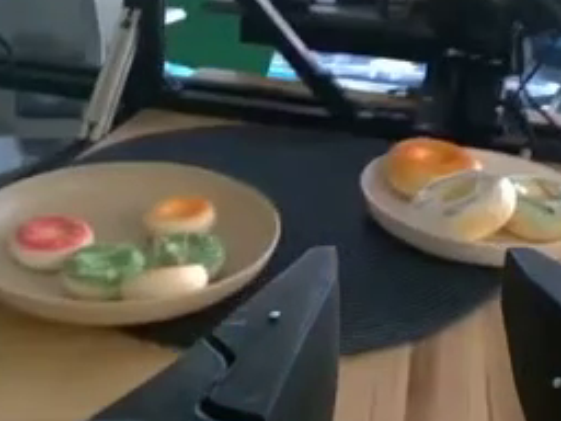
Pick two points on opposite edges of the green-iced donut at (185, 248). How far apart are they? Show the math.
Actual span ≈ 4.8 cm
Edges: (153, 243), (225, 260)
Span in the image = √((225 - 153)² + (260 - 243)²) = 74 px
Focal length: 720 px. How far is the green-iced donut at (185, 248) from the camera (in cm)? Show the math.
Distance from the camera = focal length · actual span / span in the image = 720 · 4.8 / 74 = 46.7 cm
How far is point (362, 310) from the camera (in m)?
0.451
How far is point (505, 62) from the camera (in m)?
0.717
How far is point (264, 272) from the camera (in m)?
0.481
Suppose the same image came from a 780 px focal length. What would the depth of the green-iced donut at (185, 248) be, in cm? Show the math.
Distance from the camera = focal length · actual span / span in the image = 780 · 4.8 / 74 = 50.6 cm
